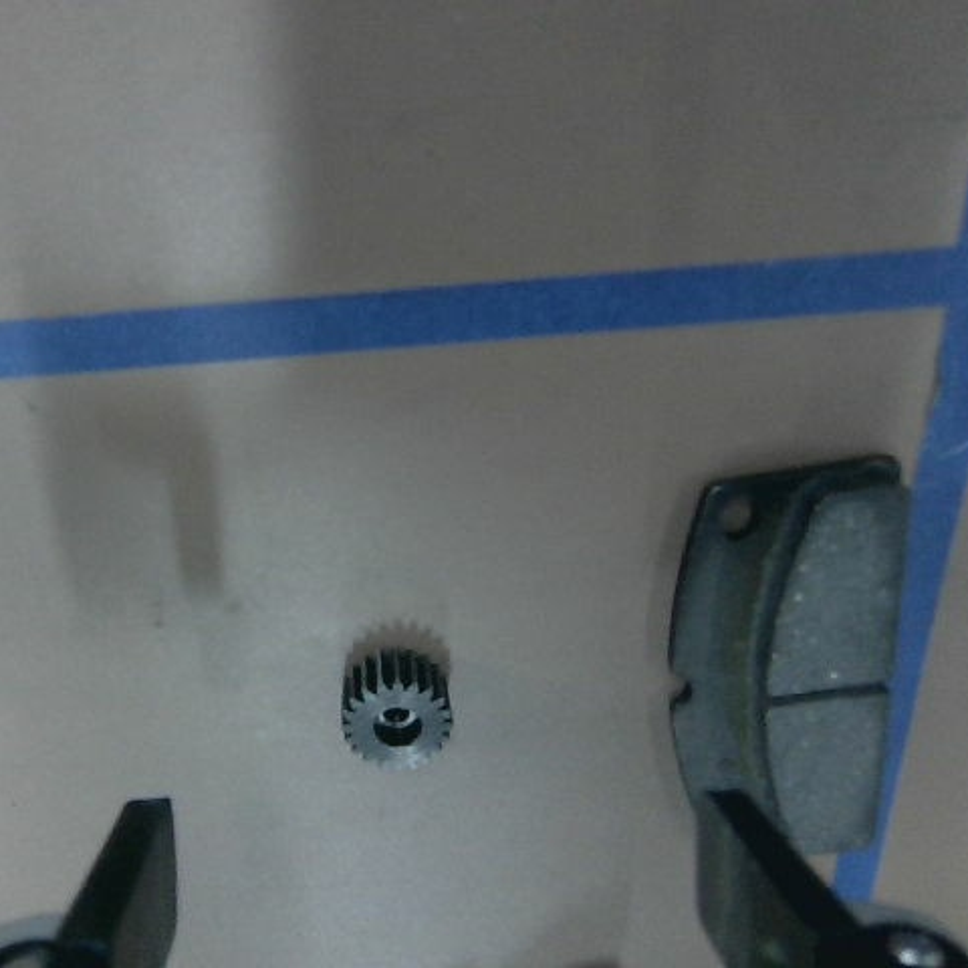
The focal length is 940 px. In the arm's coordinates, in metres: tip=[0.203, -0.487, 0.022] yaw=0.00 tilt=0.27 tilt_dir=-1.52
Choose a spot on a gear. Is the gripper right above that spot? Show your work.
Gear: at (394, 702)
Where the gripper would land: (420, 739)
Error right in the picture ≈ -0.005 m
Error up in the picture ≈ 0.009 m
Picture right, in the arm's axes = (cos(yaw), sin(yaw)) = (cos(0.00), sin(0.00)) = (1.000, 0.000)
Picture up, in the arm's axes = (-sin(yaw), cos(yaw)) = (0.000, 1.000)
Move = error right × picture right + error up × picture up = -0.005 × (1.000, 0.000) + 0.009 × (0.000, 1.000) = (-0.005, 0.009) m
Goal = tip + move = (0.203, -0.487) + (-0.005, 0.009) = (0.198, -0.478) m
Length of the move = √((-0.005)² + 0.009²) = 0.010 m
Lined up (within 0.02 m)? 0.010 < 0.02, so yes
